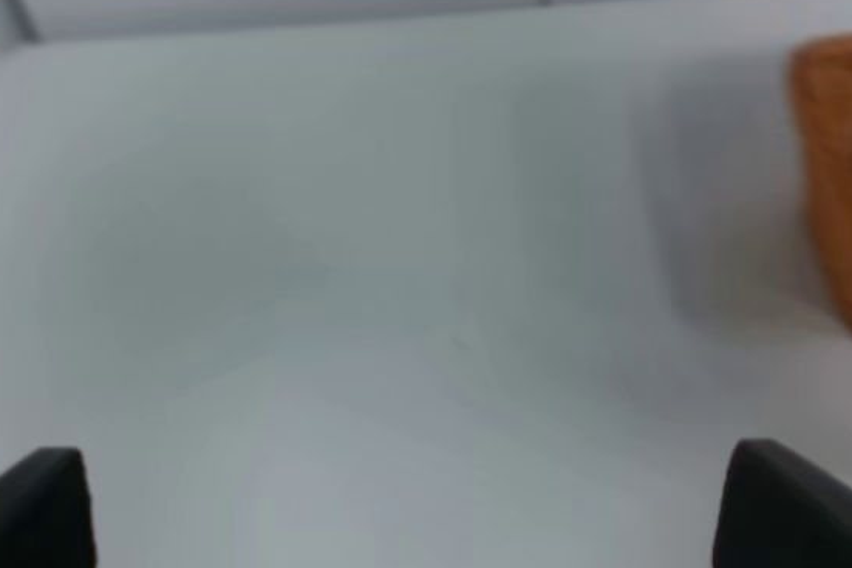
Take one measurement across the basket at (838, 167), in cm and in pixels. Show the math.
Real size ≈ 14.8 cm
Opposite edges: (828, 37), (828, 288)
Apparent size = 288 − 37 = 251 px
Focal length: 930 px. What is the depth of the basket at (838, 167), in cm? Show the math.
Distance = focal length × real size ÷ apparent size = 930 × 14.8 ÷ 251 = 54.8 cm
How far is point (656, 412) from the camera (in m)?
0.50
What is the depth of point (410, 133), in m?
0.64
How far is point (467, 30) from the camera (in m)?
0.69
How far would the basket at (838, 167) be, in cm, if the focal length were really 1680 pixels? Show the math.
Distance = focal length × real size ÷ apparent size = 1680 × 14.8 ÷ 251 = 99.1 cm
